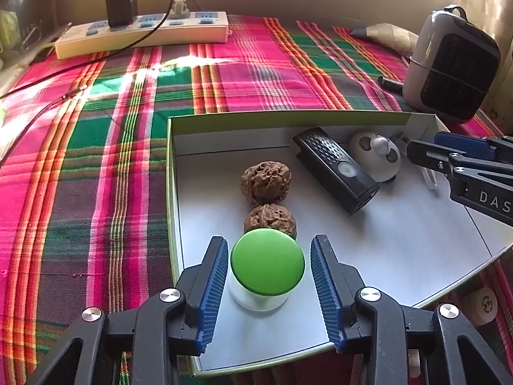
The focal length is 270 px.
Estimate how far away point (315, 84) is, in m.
0.29
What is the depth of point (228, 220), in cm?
16.0
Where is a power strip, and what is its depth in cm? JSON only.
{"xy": [203, 26], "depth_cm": 30.7}
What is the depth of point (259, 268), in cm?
11.1
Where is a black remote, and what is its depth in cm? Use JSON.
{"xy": [347, 182], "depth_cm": 16.5}
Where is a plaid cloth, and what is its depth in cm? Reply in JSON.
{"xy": [67, 233], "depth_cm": 13.4}
